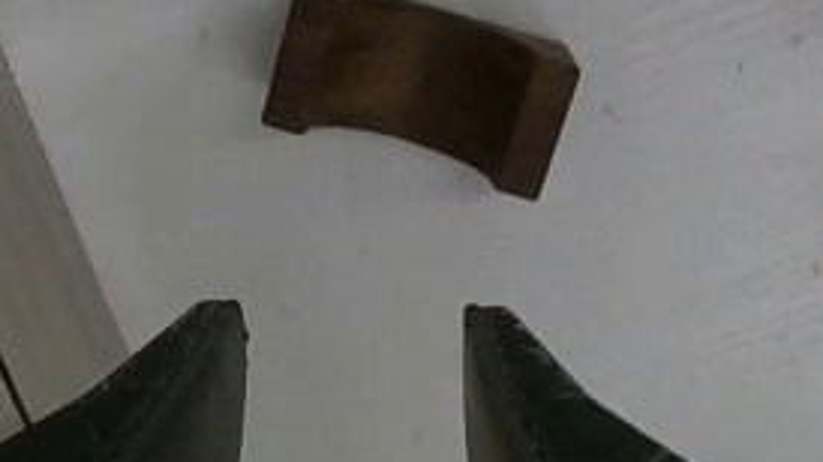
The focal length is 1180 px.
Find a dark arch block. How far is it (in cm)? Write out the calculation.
Position in the image: (422, 79)
Edges: (281, 46), (561, 125)
Size in the image = √((561 - 281)² + (125 - 46)²) = 291 px
Physical size ≈ 5.9 cm
Depth = focal length · physical size / size in the image = 1180 · 5.9 / 291 = 23.9 cm
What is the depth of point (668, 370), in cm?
28.5
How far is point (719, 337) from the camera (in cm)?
28.2
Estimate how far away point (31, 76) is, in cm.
27.1
